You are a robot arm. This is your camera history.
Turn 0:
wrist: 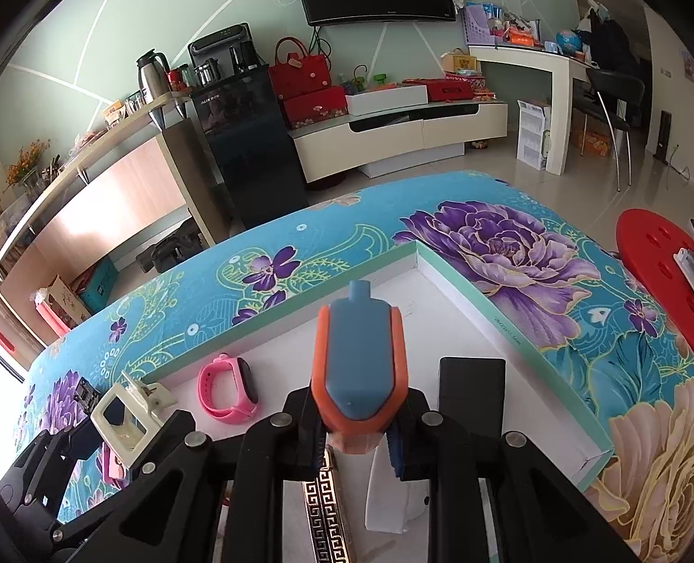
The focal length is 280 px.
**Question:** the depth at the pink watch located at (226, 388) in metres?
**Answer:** about 0.206 m

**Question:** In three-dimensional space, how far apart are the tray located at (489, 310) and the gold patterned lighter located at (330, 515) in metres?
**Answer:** about 0.169 m

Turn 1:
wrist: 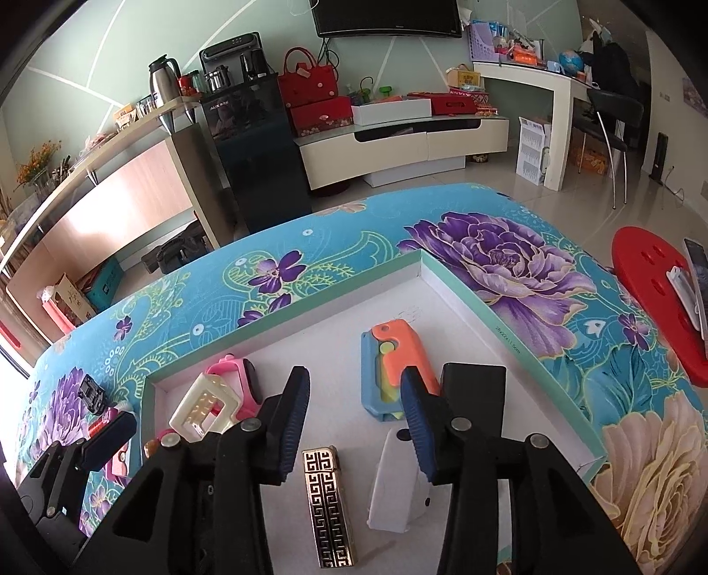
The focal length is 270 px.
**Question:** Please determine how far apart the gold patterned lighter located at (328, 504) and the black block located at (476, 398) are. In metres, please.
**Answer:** about 0.107 m

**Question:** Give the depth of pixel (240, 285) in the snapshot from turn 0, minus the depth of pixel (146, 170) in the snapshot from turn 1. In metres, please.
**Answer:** -0.611 m

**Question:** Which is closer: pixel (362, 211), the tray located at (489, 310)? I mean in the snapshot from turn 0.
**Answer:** the tray located at (489, 310)

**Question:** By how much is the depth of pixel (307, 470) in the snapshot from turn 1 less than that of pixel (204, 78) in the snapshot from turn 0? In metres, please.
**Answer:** 0.674 m

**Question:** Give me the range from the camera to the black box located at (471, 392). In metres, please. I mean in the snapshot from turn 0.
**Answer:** about 0.138 m

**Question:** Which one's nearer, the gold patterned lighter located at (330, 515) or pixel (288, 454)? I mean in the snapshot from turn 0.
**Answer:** pixel (288, 454)

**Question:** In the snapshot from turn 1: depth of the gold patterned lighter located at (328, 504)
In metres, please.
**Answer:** about 0.125 m

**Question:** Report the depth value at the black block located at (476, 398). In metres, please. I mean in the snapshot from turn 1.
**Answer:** about 0.142 m

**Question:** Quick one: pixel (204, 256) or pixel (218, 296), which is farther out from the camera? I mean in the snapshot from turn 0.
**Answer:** pixel (204, 256)

